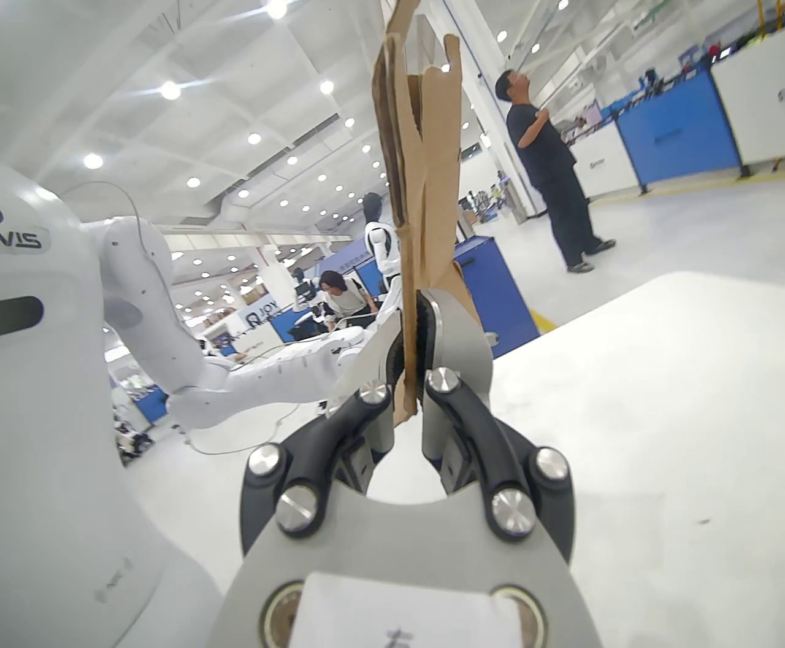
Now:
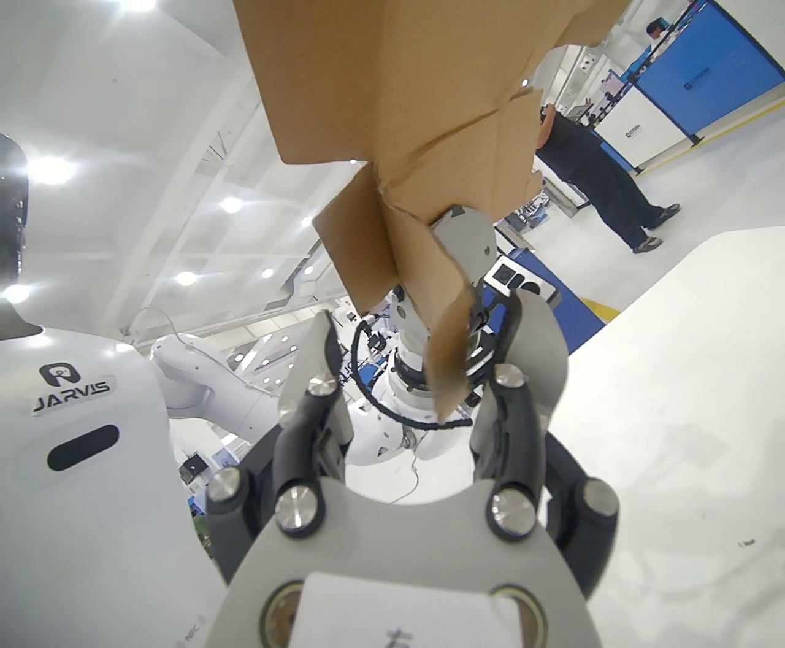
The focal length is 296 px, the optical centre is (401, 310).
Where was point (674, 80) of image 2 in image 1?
[648, 130]
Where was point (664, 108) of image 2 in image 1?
[627, 153]
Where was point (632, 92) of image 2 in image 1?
[610, 127]
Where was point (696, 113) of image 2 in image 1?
[653, 167]
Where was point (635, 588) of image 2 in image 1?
[597, 549]
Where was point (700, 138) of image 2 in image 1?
[649, 190]
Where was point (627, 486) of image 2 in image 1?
[585, 461]
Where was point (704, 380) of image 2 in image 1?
[659, 385]
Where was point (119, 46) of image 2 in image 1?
out of view
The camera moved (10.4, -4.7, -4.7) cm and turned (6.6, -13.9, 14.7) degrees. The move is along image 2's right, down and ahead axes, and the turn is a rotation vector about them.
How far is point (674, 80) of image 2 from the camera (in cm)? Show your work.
In image 1: (648, 130)
Lens distortion: too large to triangulate
Estimated depth: about 288.1 cm
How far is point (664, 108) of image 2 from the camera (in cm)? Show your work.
In image 1: (627, 153)
Lens distortion: too large to triangulate
Estimated depth: about 325.8 cm
